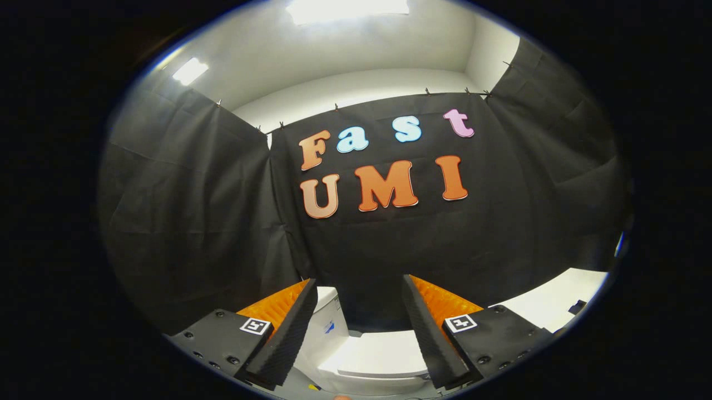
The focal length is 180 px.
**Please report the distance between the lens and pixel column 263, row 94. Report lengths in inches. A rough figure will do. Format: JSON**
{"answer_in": 89}

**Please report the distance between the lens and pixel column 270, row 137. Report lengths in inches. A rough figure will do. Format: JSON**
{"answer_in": 66}

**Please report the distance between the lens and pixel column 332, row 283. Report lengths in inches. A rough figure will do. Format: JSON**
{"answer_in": 48}

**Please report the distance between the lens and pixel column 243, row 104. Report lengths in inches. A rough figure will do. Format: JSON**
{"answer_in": 91}

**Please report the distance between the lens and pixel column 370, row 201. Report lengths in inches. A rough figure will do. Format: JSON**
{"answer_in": 45}

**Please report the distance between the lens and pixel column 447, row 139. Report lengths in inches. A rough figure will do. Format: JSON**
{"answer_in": 43}

